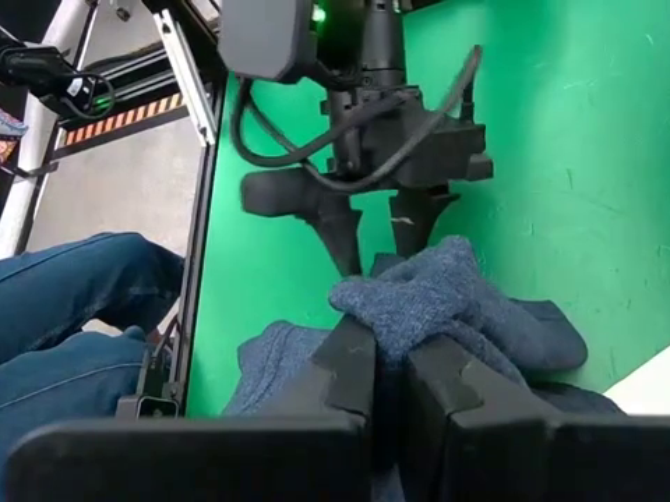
Question: Now find how far the spot at (247,310) is from the spot at (489,207).
1) 6.1 centimeters
2) 23.5 centimeters
3) 12.0 centimeters
Answer: 2) 23.5 centimeters

Question: How far off is the spot at (321,207) from whoever took this picture?
1) 15.6 centimeters
2) 55.5 centimeters
3) 29.4 centimeters
Answer: 3) 29.4 centimeters

Question: What's the difference between how far the spot at (95,315) is and how far the spot at (247,310) is from the camera?
1) 28.2 centimeters
2) 39.8 centimeters
Answer: 2) 39.8 centimeters

Question: Find which of the spot at (129,364) and the spot at (667,62) lies farther from the camera.
1) the spot at (129,364)
2) the spot at (667,62)
Answer: 1) the spot at (129,364)

Question: Does the camera see the spot at (376,39) at a greater distance than the spot at (489,207)?
1) No
2) Yes
Answer: 1) No

